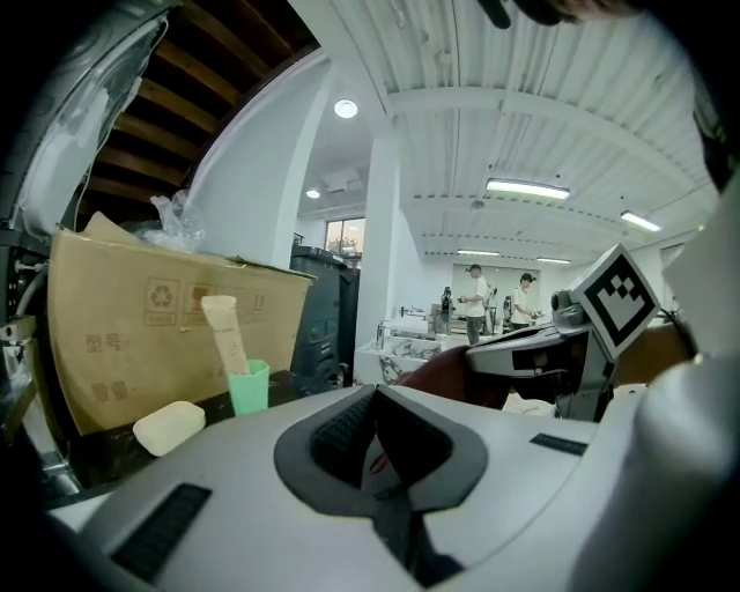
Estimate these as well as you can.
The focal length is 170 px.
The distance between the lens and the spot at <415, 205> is 288.5 centimetres.
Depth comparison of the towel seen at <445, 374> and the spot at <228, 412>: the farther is the spot at <228, 412>.
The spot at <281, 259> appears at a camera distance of 64.1 centimetres.
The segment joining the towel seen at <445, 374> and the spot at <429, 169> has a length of 277.7 centimetres.
